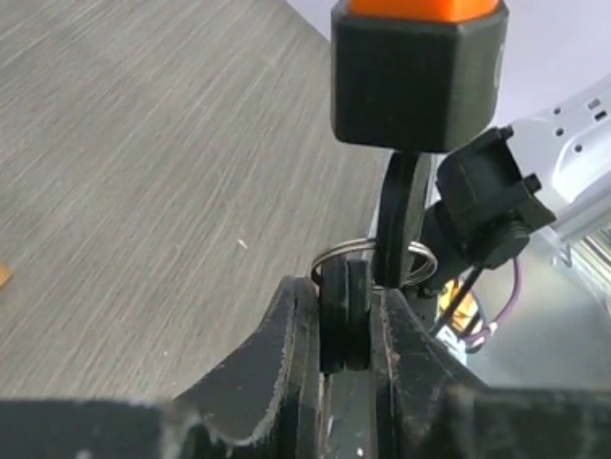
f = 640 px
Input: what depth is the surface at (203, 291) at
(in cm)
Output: 40.9 cm
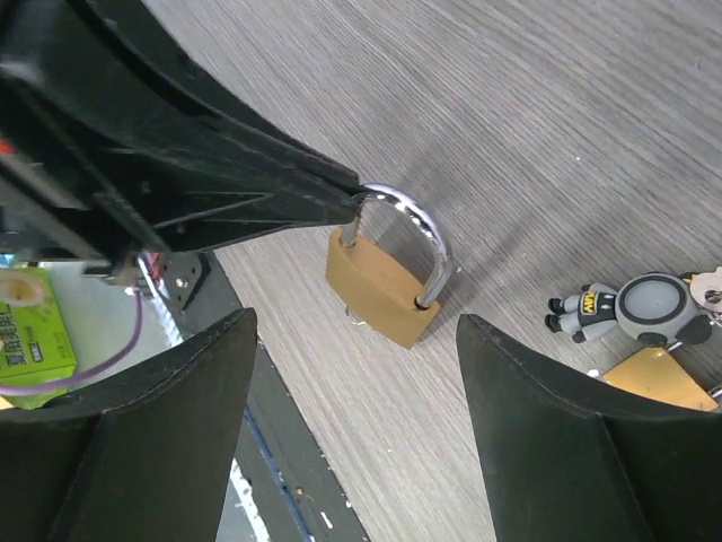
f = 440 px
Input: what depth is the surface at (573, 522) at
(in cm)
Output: 7.3 cm
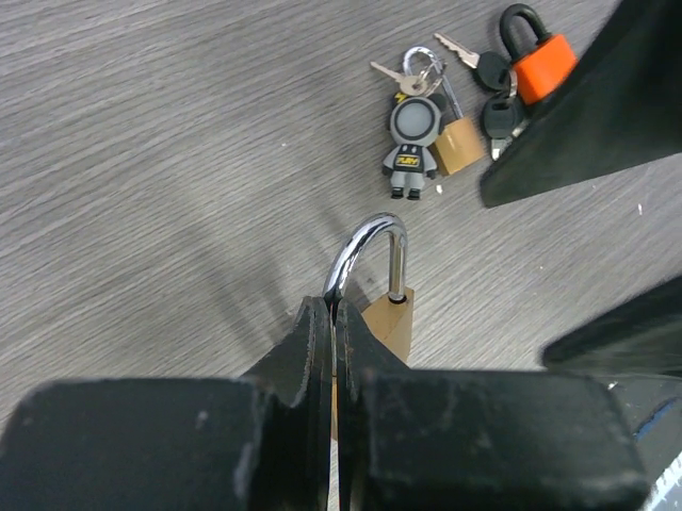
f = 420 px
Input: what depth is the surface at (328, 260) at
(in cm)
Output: 22.3 cm
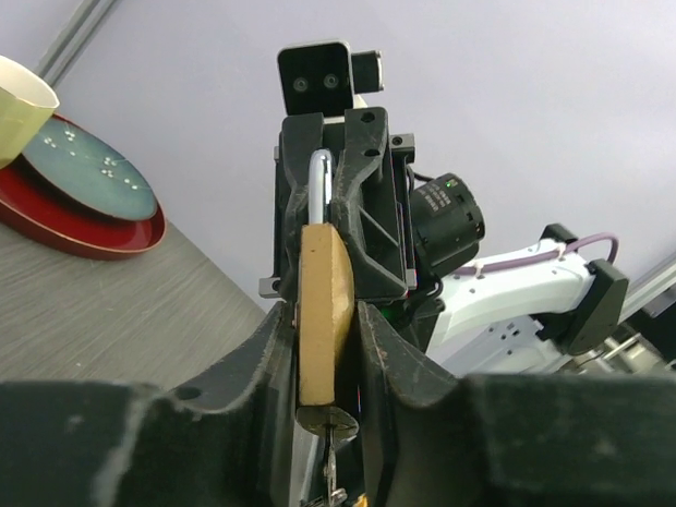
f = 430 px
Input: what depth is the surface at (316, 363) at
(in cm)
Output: 10.5 cm
